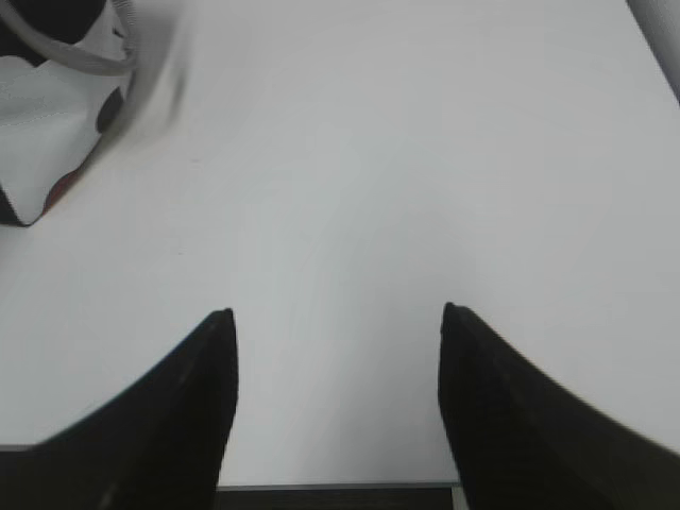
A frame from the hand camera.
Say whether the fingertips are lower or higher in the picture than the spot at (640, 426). The fingertips are higher in the picture.
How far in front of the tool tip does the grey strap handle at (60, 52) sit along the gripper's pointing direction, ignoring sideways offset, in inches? Something like 12 inches.
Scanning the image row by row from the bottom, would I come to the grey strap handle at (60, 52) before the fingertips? No.
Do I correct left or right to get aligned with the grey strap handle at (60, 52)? Left.
